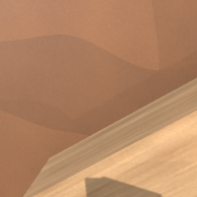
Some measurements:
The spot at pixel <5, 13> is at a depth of 0.166 metres.
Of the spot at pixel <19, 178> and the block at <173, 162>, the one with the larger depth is the spot at pixel <19, 178>.
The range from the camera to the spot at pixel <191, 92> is 0.147 metres.
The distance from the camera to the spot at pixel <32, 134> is 0.181 metres.
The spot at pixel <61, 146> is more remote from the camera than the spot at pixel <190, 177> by 0.042 metres.
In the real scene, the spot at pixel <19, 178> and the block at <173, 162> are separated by 0.074 metres, point to point.
